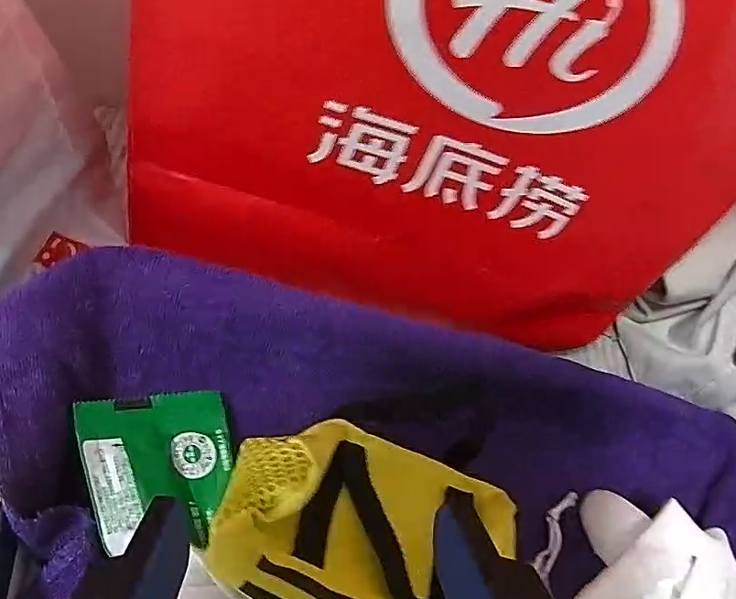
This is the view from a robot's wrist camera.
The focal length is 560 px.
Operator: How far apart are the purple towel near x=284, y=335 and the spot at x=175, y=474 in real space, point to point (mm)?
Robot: 63
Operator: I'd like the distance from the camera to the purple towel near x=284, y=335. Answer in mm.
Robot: 201
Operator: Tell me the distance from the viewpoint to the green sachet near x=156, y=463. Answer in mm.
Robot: 170
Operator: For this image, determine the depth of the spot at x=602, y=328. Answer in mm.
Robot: 256
